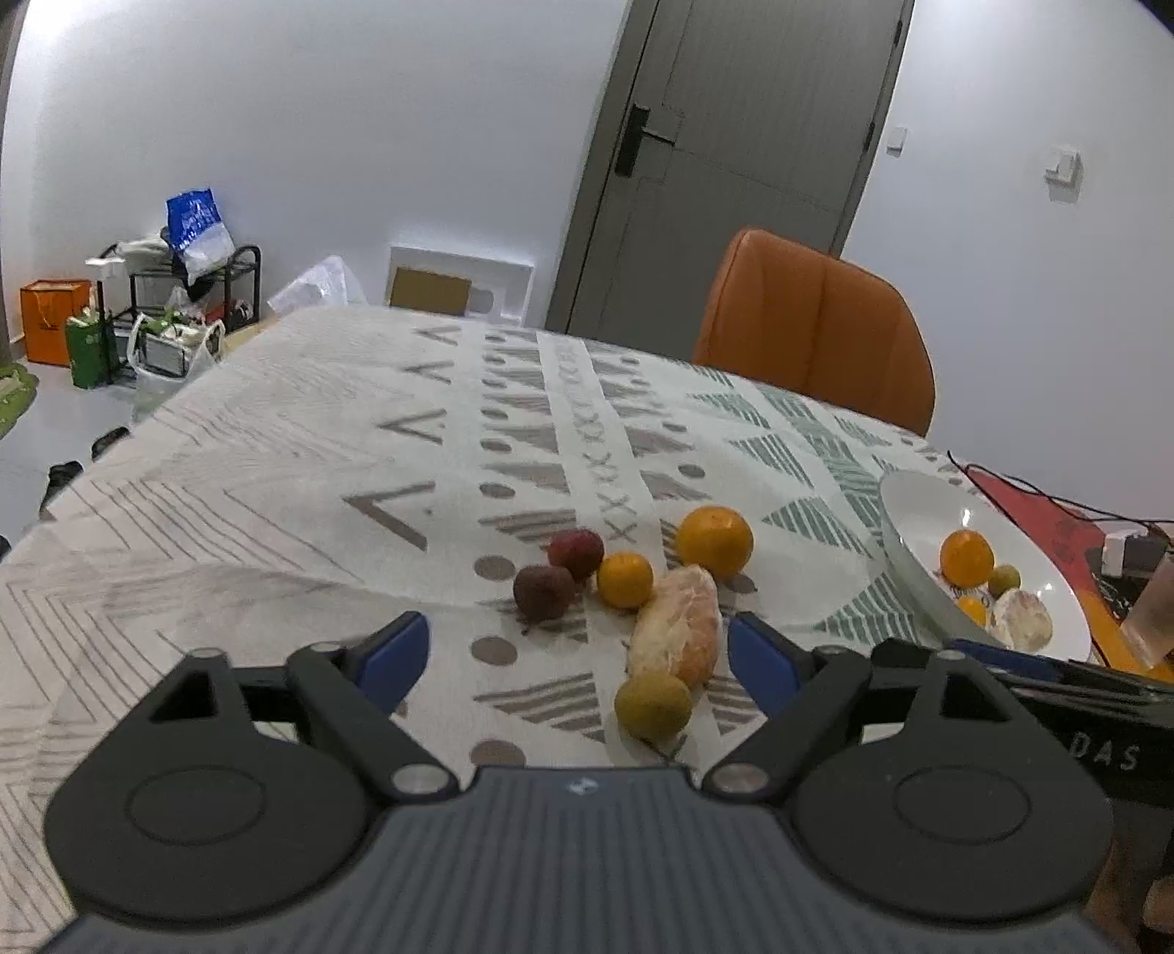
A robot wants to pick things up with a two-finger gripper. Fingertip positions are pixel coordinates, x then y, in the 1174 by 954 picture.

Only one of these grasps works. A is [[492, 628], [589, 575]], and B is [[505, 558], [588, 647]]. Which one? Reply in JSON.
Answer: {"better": "B", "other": "blocked"}

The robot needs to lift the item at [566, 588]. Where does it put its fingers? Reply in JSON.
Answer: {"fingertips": [[490, 580], [591, 616]]}

